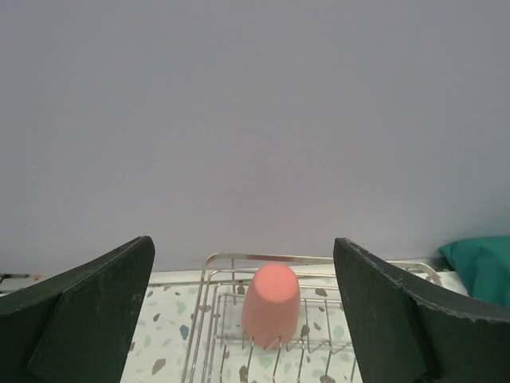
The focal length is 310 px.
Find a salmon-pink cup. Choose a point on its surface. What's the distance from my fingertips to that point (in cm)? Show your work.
Where the fingertips would meet: pixel (242, 245), depth ≈ 14.8 cm
Salmon-pink cup: pixel (269, 318), depth ≈ 36.2 cm
Forward = object depth - fingertip depth = 36.2 - 14.8 = 21.4 cm
Right of the fingertips ≈ 1.9 cm
Down from the fingertips ≈ 12.1 cm
Total distance = √(forward² + right² + down²) = √(21.4² + 1.9² + 12.1²) = 24.7 cm
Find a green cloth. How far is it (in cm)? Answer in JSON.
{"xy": [480, 259], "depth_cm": 48.1}
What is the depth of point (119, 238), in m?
0.474
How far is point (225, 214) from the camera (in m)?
0.452
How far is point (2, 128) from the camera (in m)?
0.342
